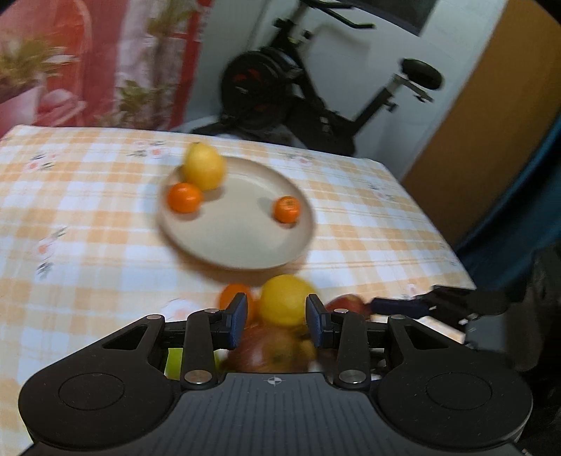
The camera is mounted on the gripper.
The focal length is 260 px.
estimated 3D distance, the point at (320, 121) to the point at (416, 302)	41.7 inches.
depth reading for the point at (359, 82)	46.4 inches.
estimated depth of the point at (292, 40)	39.1 inches.
